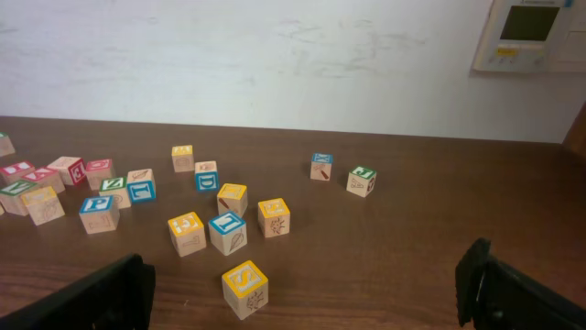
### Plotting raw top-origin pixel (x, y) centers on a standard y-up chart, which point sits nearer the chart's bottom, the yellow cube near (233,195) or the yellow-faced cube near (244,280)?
the yellow cube

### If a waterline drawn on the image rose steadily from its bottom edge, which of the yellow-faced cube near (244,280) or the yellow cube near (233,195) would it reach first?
the yellow-faced cube

